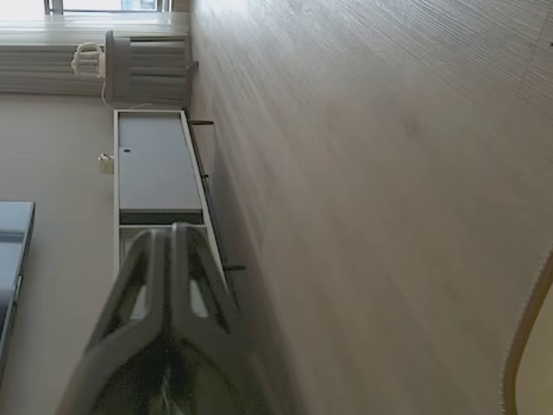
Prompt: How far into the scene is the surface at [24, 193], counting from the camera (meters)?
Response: 2.660 meters.

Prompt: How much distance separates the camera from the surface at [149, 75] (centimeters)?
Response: 333.1 centimeters.

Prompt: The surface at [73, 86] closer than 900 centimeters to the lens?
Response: Yep.

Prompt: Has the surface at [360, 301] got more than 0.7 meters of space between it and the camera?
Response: Yep.

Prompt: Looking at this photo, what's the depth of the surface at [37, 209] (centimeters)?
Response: 256.5 centimeters.

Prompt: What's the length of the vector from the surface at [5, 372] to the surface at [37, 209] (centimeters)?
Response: 90.3 centimeters.

